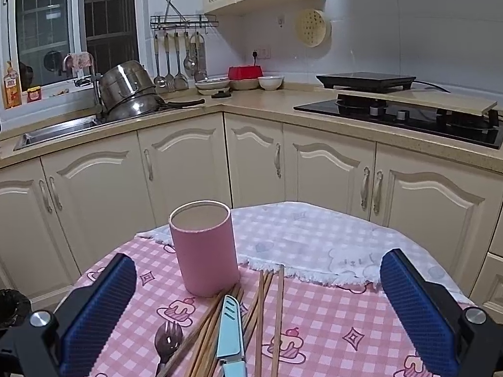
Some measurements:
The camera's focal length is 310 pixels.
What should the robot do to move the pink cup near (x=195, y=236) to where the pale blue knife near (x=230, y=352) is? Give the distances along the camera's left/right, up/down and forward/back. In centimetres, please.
4.5 cm to the right / 11.6 cm down / 6.6 cm back.

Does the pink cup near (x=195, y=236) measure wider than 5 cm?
Yep.

